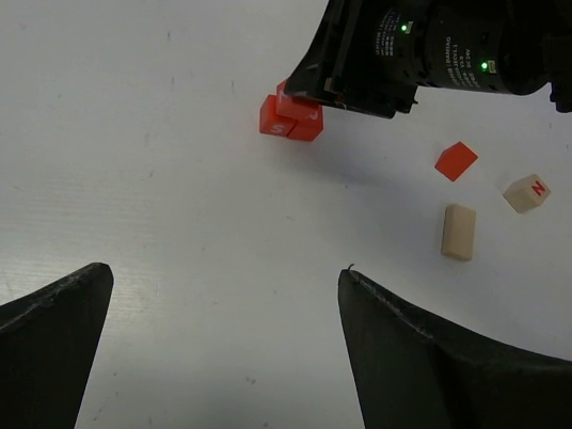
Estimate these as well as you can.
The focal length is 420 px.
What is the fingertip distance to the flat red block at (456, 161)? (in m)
0.428 m.
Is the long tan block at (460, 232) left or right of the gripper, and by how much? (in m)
0.248 m right.
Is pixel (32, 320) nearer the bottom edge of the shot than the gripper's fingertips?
Yes.
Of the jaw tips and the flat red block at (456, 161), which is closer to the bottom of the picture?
The jaw tips.
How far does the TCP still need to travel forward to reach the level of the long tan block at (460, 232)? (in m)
0.210 m.
